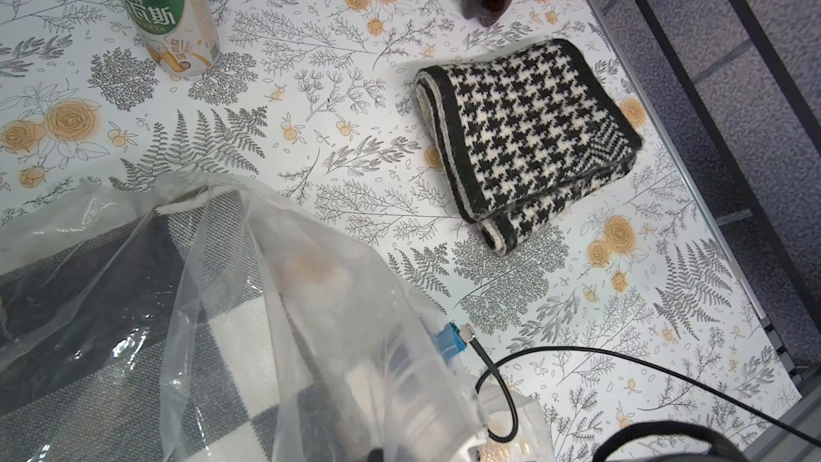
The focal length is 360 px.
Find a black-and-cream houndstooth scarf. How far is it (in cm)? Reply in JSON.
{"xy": [534, 138], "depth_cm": 38.2}
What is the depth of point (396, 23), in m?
0.432
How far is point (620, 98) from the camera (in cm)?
48.9
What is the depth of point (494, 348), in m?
0.371
